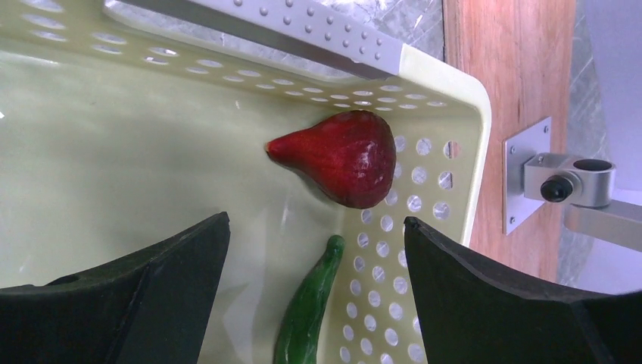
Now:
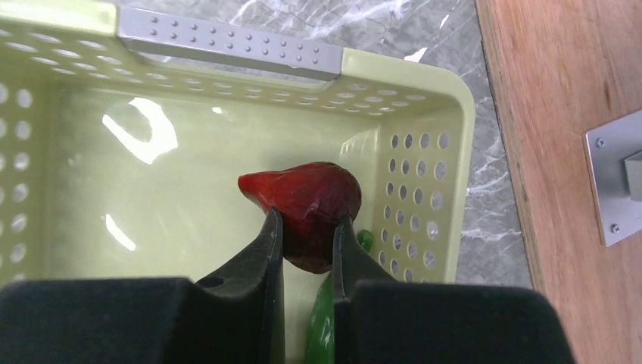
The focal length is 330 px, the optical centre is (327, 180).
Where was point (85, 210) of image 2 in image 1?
out of view
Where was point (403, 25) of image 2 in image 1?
[385, 17]
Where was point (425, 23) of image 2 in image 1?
[403, 19]
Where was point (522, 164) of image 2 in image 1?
hidden
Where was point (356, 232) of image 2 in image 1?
[329, 237]
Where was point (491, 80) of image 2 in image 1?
hidden
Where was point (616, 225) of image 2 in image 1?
[513, 218]
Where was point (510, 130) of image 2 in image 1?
hidden
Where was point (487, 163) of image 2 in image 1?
hidden
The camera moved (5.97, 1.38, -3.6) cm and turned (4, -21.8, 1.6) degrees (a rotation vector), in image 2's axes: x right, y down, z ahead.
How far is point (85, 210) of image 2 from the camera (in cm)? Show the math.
Same point in image 1: out of view, so can't triangulate
Depth: about 18.2 cm
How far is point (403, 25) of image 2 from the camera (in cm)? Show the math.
Same point in image 1: (385, 17)
Lens distortion: small
Without the rotation = (385, 17) rotated by (-4, 21.8, -1.6) degrees = (521, 19)
Disparity in x = 521 - 403 = 118 px
Pixels from centre = 521 - 327 = 194 px
Depth = (focal length * move right - pixels from centre * move ahead) / disparity = (330 * 5.97 - 194 * (-3.6)) / 118 = (1970.1 - (-698.4)) / 118 = 2668.5 / 118 = 22.6 cm
